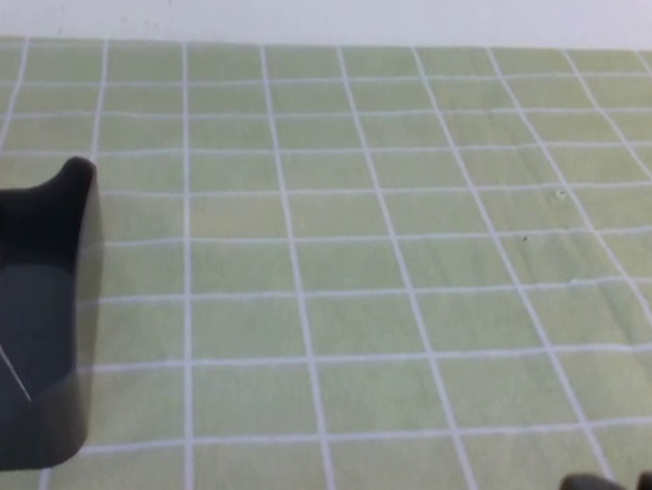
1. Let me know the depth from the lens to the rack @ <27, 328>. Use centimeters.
35.6 cm
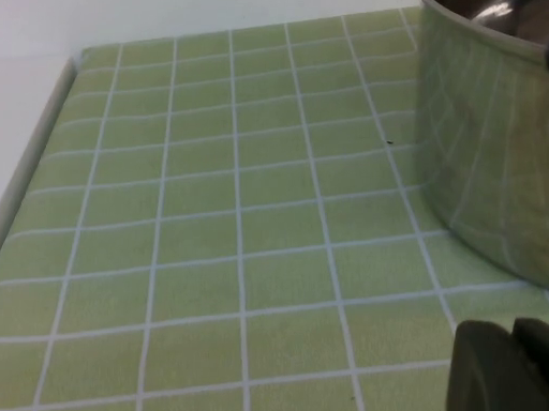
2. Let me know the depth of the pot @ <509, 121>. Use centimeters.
27.3 cm
